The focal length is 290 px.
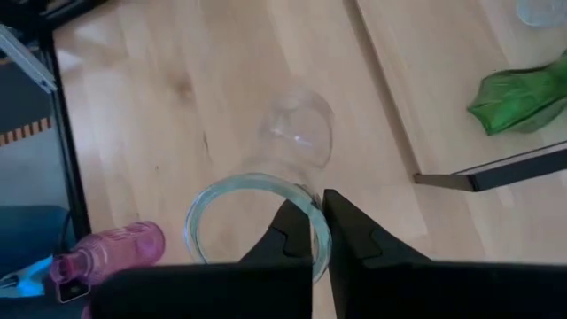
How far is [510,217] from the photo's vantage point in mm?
307

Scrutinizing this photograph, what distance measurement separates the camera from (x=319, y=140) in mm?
355

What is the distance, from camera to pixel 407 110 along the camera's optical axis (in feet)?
0.991

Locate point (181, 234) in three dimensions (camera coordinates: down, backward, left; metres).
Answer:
(0.108, -0.405, 0.142)

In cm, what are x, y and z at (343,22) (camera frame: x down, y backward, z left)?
(-17.6, -37.2, -8.0)

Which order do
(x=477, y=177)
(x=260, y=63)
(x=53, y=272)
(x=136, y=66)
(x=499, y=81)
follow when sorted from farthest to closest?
(x=136, y=66)
(x=260, y=63)
(x=53, y=272)
(x=499, y=81)
(x=477, y=177)

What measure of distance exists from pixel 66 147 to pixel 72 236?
144 mm

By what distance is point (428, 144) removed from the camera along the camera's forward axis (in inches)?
11.56

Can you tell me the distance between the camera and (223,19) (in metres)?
0.417

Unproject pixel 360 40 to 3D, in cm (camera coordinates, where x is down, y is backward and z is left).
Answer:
(-15.0, -36.4, -10.0)

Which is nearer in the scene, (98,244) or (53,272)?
(53,272)

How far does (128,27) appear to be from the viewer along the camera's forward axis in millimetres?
461

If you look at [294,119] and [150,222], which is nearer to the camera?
[294,119]

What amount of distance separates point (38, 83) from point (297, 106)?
1.462 feet

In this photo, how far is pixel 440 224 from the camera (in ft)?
1.065

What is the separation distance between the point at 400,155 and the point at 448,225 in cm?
9.5

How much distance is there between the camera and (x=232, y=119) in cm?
40.1

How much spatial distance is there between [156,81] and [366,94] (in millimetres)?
311

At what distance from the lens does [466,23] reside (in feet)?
0.961

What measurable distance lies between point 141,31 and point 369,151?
398 mm

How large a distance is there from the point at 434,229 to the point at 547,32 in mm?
223

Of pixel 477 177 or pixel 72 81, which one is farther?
pixel 72 81

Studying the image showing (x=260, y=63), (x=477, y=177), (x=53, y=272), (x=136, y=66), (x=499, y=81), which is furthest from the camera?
(x=136, y=66)
